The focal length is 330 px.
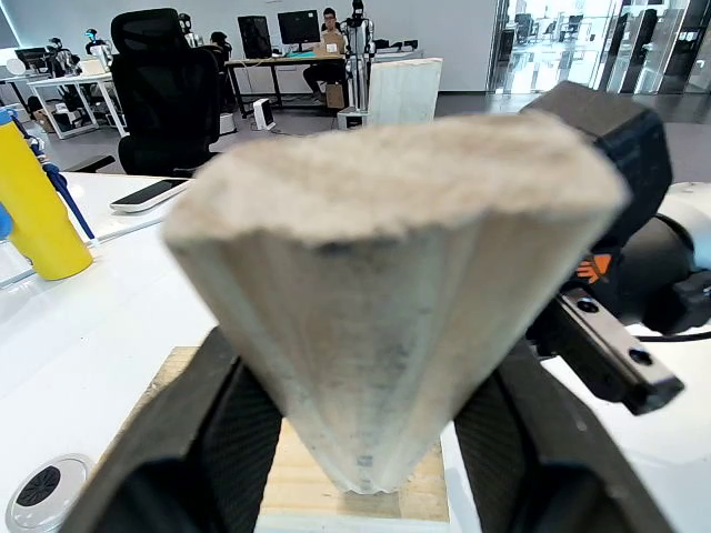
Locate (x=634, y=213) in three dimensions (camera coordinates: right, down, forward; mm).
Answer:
(104, -29, 128)

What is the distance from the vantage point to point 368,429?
0.254 ft

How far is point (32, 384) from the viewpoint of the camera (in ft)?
0.993

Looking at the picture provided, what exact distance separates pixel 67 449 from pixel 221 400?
29.8cm

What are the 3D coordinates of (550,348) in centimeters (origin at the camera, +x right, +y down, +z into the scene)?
(7.3, 2.2, 13.0)

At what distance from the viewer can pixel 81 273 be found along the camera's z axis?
1.465ft

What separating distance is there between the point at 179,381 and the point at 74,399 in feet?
1.063

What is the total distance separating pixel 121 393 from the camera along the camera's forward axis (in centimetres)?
29.2

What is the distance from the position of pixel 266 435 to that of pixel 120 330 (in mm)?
367

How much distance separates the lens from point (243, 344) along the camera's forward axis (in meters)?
0.059

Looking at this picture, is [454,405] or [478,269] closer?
[478,269]

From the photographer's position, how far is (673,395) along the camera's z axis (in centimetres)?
9.3

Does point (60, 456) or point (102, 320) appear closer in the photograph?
point (60, 456)

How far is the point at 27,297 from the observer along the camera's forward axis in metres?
0.410

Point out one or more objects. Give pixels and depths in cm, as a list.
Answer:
- wooden leg (389, 300): 4.8 cm

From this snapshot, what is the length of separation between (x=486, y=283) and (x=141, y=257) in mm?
539

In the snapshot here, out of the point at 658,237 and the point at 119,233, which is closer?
the point at 658,237

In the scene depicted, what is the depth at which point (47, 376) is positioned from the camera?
0.309 m
